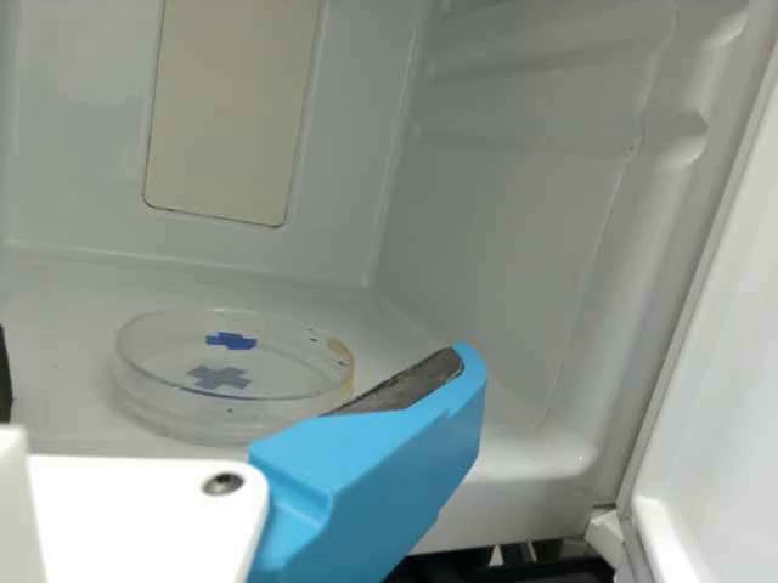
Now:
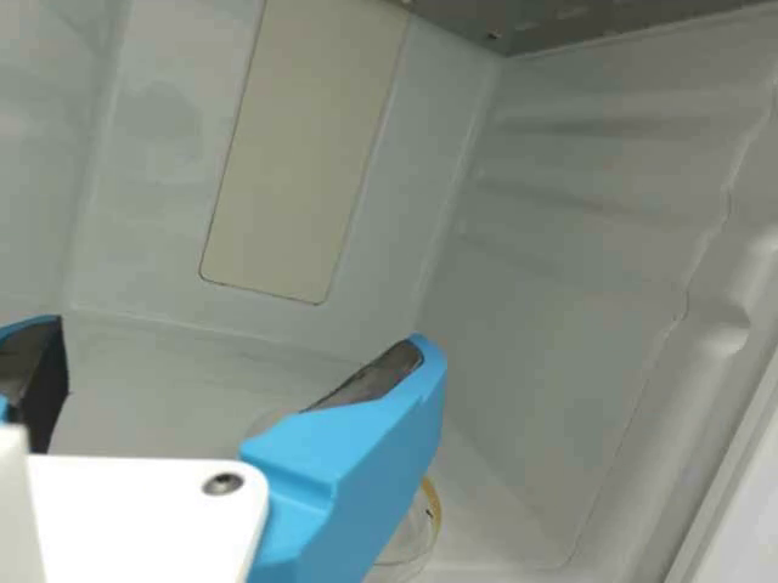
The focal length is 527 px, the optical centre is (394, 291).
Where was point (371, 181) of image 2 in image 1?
[317, 88]
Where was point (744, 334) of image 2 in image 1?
[702, 140]
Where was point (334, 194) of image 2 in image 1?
[280, 105]
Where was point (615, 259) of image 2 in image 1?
[569, 109]
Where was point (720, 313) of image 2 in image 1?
[676, 127]
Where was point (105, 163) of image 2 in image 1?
[25, 83]
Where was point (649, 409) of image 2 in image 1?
[612, 249]
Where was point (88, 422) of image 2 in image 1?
[25, 334]
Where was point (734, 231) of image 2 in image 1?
[684, 37]
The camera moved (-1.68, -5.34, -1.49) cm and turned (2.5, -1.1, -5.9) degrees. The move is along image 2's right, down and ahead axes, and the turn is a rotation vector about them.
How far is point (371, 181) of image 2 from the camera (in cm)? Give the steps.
Same point in image 1: (317, 88)
Lens distortion: small
Corrected for the turn = (317, 88) rotated by (-2.5, 1.1, 5.9) degrees = (348, 108)
Parallax in y = 108 - 181 = -73 px
Pixels from centre = 108 - 291 = -183 px
Depth = (focal length · move down - pixels from centre · move ahead) / parallax = (527 · (-5.34) - (-183) · (-1.49)) / (-73) = (-2814.18 - 272.67) / (-73) = -3086.85 / (-73) = 42.3 cm
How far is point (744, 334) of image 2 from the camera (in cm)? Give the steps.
Same point in image 1: (702, 140)
Lens distortion: small
Corrected for the turn = (702, 140) rotated by (-2.5, 1.1, 5.9) degrees = (725, 196)
Parallax in y = 196 - 334 = -138 px
Pixels from centre = 196 - 291 = -95 px
Depth = (focal length · move down - pixels from centre · move ahead) / parallax = (527 · (-5.34) - (-95) · (-1.49)) / (-138) = (-2814.18 - 141.55) / (-138) = -2955.73 / (-138) = 21.4 cm
